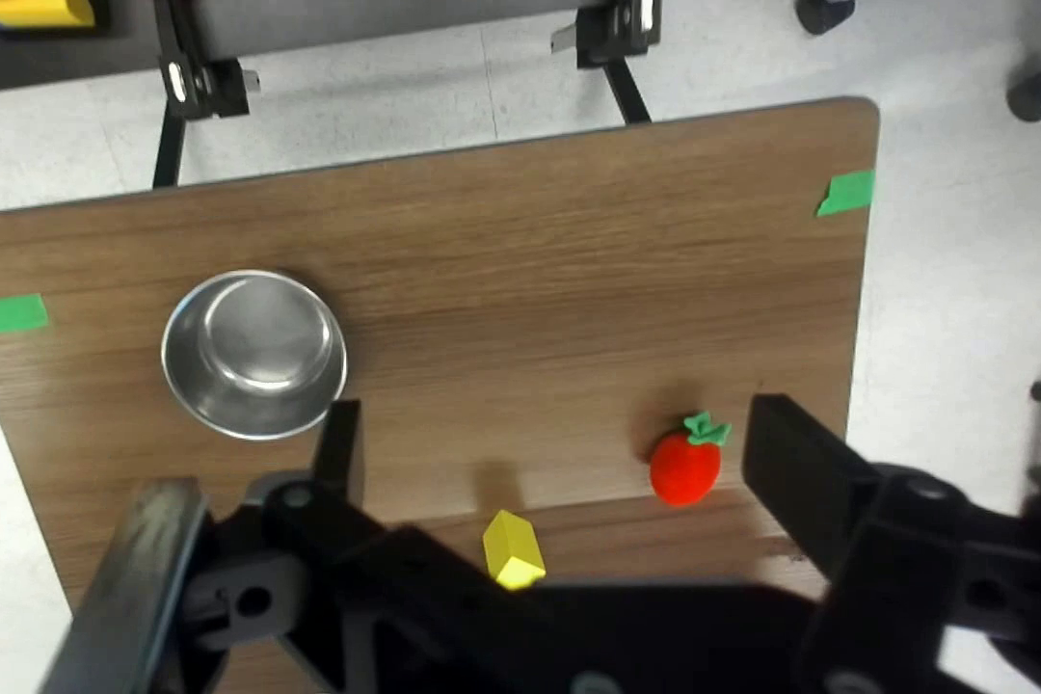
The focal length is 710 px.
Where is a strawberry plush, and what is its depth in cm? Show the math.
Position in the image: (686, 472)
Endpoints: (660, 499), (714, 422)
Size in the image = √((714 − 660)² + (499 − 422)²) = 94 px
Real size ≈ 7.1 cm
Depth = focal length × real size ÷ size in the image = 710 × 7.1 ÷ 94 = 53.6 cm
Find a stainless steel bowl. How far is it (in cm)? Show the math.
Position in the image: (254, 355)
Endpoints: (162, 355), (346, 355)
Size in the image = 346 − 162 = 184 px
Real size ≈ 12.3 cm
Depth = focal length × real size ÷ size in the image = 710 × 12.3 ÷ 184 = 47.5 cm
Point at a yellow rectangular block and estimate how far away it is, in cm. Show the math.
Position in the image: (513, 549)
Endpoints: (485, 557), (536, 541)
Size in the image = √((536 − 485)² + (557 − 541)²) = 53 px
Real size ≈ 4.2 cm
Depth = focal length × real size ÷ size in the image = 710 × 4.2 ÷ 53 = 56.3 cm
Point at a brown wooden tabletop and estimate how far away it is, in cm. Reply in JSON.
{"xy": [489, 366], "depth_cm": 52.5}
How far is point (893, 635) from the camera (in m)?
0.079
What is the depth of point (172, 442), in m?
0.536
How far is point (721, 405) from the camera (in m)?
0.543
